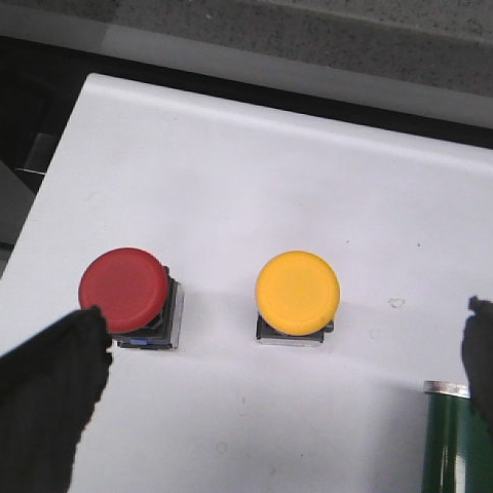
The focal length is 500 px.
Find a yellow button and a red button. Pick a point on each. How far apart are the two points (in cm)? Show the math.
Yellow button: at (297, 292), depth ≈ 22.5 cm
Red button: at (125, 281), depth ≈ 22.3 cm
Offset across the image ≈ 7.6 cm
Depth offset = 22.5 - 22.3 = 0.2 cm
Straight-line distance = √(offset across the image² + depth offset²) = √(7.6² + 0.2²) = 7.6 cm
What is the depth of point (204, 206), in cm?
31.8
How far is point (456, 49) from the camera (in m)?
0.26
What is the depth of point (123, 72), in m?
0.35
